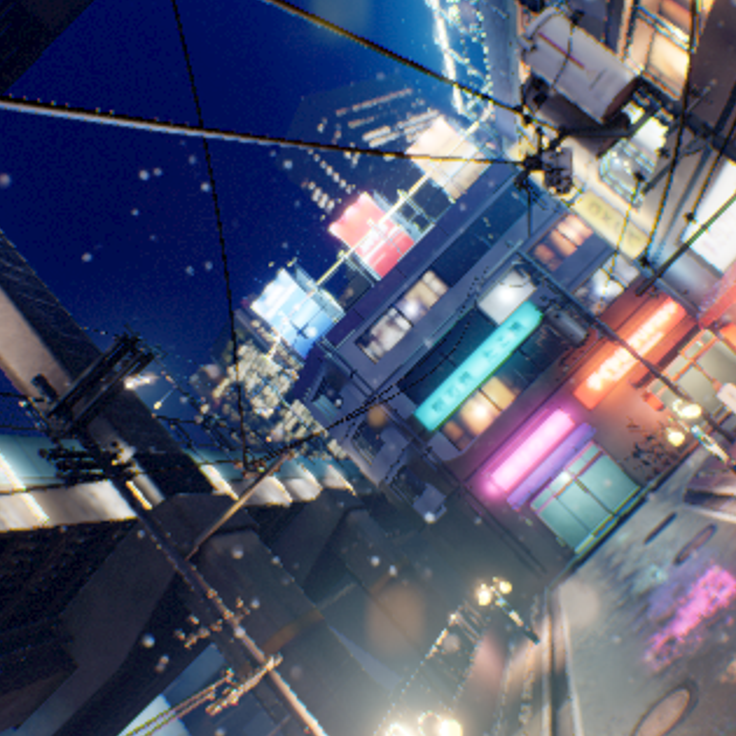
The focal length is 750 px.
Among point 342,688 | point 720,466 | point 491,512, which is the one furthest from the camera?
point 491,512

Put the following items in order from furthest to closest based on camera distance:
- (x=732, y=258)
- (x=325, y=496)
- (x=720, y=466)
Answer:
(x=325, y=496) → (x=720, y=466) → (x=732, y=258)

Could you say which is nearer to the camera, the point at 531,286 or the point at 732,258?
the point at 732,258

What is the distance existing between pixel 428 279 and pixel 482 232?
3.59m

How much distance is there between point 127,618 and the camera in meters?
18.3

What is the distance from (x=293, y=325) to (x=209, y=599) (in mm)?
28231

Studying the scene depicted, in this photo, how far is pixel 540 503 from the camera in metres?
37.8

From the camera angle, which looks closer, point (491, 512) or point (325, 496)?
point (325, 496)

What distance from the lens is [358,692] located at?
18747mm

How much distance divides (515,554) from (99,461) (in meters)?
25.9

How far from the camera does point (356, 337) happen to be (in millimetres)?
37626

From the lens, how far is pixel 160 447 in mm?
20950

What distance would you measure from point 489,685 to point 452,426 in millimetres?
16142

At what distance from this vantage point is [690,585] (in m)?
15.6

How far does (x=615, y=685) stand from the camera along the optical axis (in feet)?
46.7

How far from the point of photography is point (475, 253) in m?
37.5

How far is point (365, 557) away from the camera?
1239 inches

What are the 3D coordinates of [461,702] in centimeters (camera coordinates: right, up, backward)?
(227, -803, -1859)

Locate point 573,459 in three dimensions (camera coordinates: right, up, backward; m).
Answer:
(9.54, -4.12, -34.90)

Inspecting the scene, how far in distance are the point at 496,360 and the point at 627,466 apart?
754 cm

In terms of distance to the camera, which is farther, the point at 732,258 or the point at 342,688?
the point at 732,258

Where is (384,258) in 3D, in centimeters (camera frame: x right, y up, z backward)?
(89, 597, -3972)

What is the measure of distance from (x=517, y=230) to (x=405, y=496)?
47.5 ft
